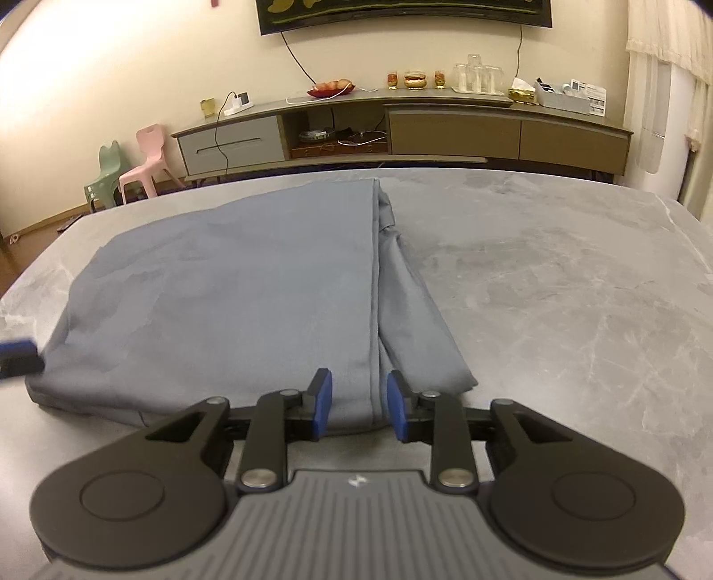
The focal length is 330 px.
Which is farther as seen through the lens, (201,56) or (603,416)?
(201,56)

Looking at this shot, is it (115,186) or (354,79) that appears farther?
(115,186)

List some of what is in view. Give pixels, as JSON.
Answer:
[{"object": "grey table", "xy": [557, 277]}]

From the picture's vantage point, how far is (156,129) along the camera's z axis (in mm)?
1742

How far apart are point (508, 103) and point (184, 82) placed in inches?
72.07

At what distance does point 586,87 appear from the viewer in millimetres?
1192

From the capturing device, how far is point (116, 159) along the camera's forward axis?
1.892 m

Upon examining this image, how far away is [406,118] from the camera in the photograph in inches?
50.94

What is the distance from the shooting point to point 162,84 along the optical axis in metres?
1.542

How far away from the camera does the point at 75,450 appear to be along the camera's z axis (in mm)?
186

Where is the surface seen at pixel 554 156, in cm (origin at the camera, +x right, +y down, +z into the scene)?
(94.6, -73.9, 125.3)

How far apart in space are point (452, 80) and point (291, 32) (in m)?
0.914

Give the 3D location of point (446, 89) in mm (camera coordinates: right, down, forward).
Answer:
(489, -1156, 1422)

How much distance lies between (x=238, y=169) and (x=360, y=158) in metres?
0.646

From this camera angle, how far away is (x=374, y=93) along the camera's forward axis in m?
1.407

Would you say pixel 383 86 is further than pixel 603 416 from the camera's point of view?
Yes

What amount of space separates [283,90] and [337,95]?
1.202 feet

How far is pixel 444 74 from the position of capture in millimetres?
1426
